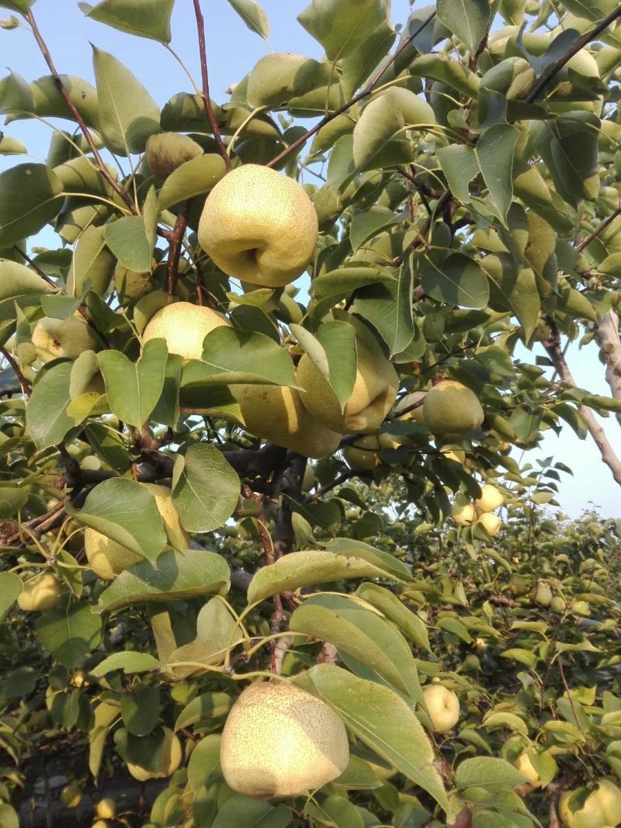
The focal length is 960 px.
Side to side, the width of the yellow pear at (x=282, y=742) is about 7.8 cm.
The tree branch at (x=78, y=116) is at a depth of 85.9 cm.
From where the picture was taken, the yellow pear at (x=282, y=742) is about 67.0 cm away.
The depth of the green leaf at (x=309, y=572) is 65.4 cm.
